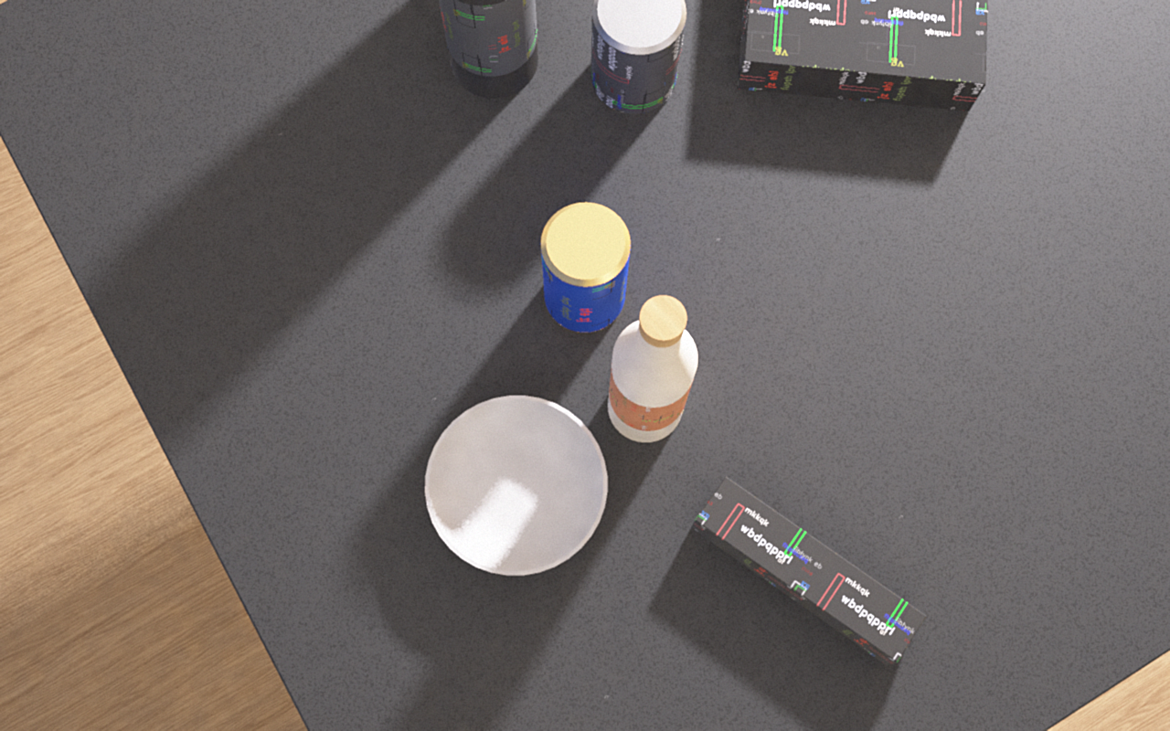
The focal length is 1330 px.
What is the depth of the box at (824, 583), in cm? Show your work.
Real span ≈ 18.0 cm
Edges: (708, 502), (909, 642)
Apparent span = √((909 − 708)² + (642 − 502)²) = 245 px
Distance = focal length × real span / apparent span = 1330 × 18.0 / 245 = 97.7 cm
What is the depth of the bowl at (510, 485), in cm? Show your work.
Real span ≈ 13.9 cm
Edges: (425, 485), (606, 485)
Apparent span = 606 − 425 = 181 px
Distance = focal length × real span / apparent span = 1330 × 13.9 / 181 = 102.1 cm
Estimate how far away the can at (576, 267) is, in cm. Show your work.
Real span ≈ 6.2 cm
Edges: (542, 267), (627, 267)
Apparent span = 627 − 542 = 85 px
Distance = focal length × real span / apparent span = 1330 × 6.2 / 85 = 97.0 cm
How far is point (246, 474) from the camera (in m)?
1.05
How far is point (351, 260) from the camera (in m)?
1.10
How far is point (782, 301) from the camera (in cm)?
109.6
